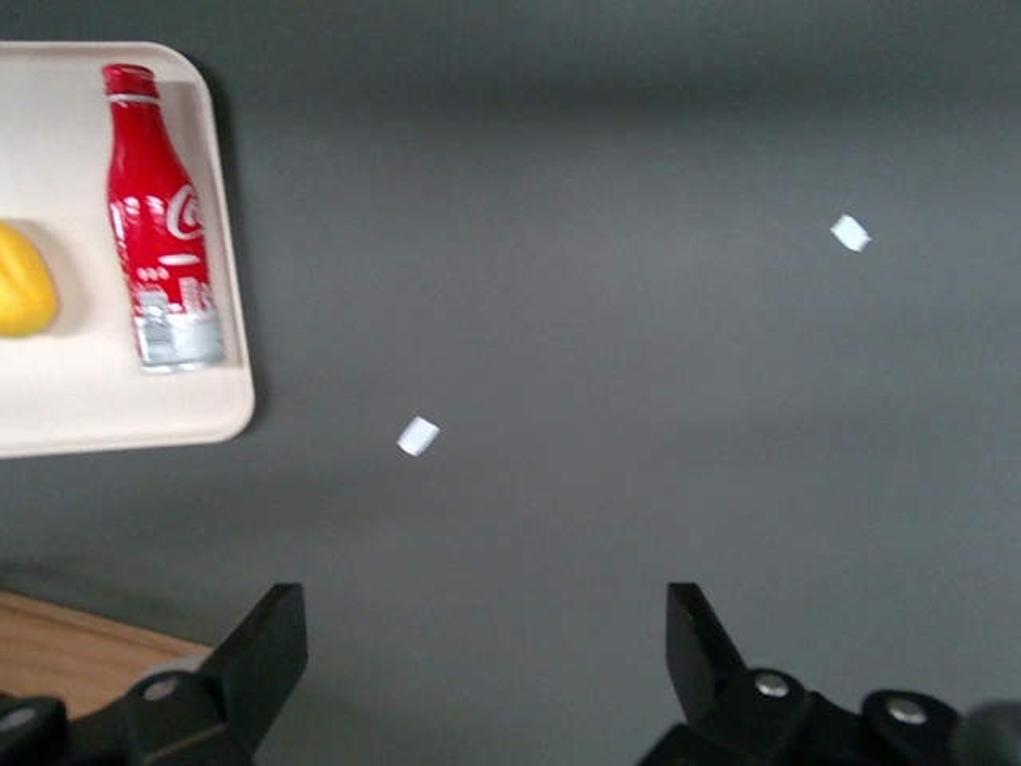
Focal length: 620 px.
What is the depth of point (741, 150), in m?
0.460
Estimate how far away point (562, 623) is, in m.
0.535
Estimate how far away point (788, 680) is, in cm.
9.4
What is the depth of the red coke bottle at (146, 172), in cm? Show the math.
Actual span: about 18.7 cm
Edges: (126, 63), (183, 369)
Span in the image = sqrt((183 - 126)^2 + (369 - 63)^2) = 311 px
Depth = focal length * actual span / span in the image = 620 * 18.7 / 311 = 37.3 cm
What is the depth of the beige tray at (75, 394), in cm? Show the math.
Actual span: about 27.6 cm
Edges: (126, 43), (126, 447)
Span in the image = 447 - 43 = 404 px
Depth = focal length * actual span / span in the image = 620 * 27.6 / 404 = 42.4 cm
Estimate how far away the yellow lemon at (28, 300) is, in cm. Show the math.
Actual span: about 6.0 cm
Edges: (28, 241), (28, 334)
Span in the image = 334 - 241 = 93 px
Depth = focal length * actual span / span in the image = 620 * 6.0 / 93 = 40.0 cm
